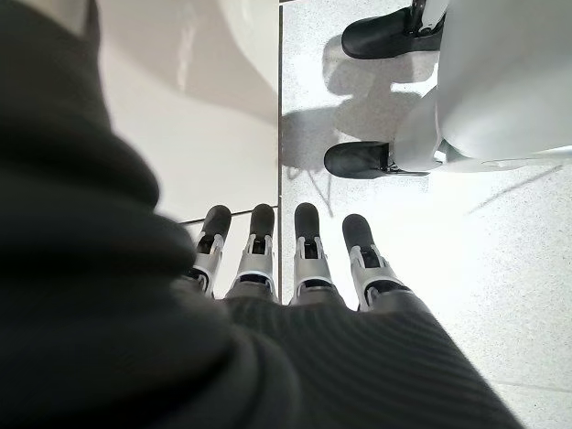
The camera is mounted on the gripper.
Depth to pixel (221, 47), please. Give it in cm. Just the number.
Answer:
27.6
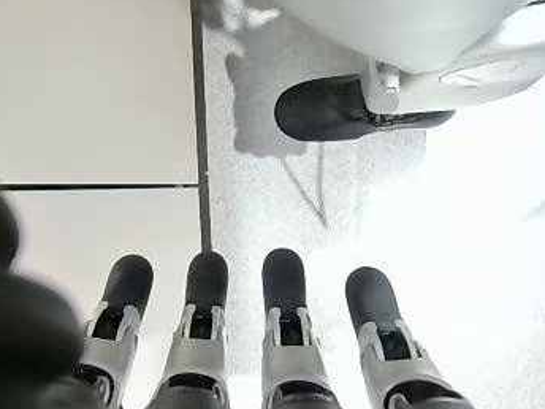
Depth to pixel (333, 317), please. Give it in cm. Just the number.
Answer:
53.9
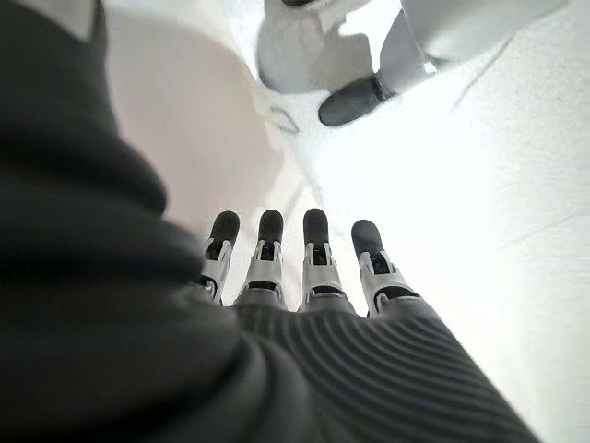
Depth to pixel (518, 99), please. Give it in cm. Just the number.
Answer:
45.6
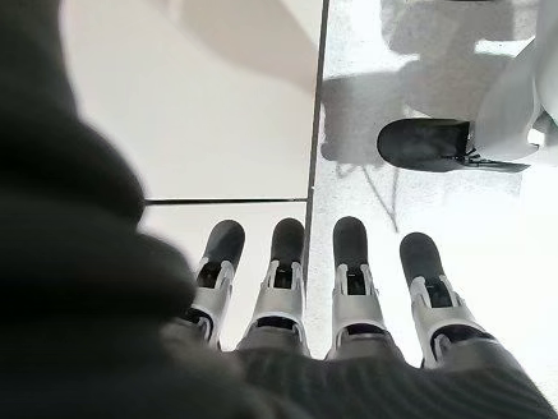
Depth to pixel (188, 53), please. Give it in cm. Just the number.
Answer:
23.8
